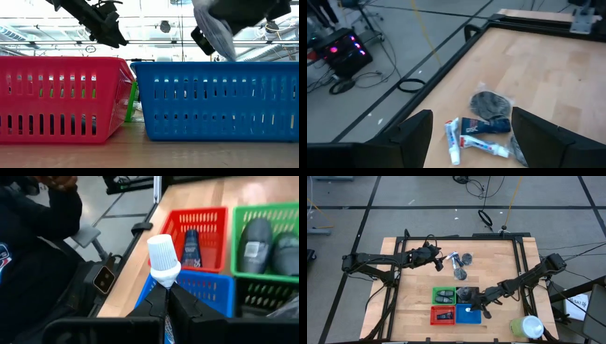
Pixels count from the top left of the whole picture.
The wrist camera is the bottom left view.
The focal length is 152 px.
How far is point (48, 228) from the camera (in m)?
0.55
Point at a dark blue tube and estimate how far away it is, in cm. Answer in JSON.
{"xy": [191, 248], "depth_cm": 28.0}
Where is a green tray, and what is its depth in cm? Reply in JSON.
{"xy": [275, 214], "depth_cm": 25.1}
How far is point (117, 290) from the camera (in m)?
0.30
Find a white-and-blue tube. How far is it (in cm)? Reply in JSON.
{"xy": [163, 262], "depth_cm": 9.0}
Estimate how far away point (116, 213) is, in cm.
231.5
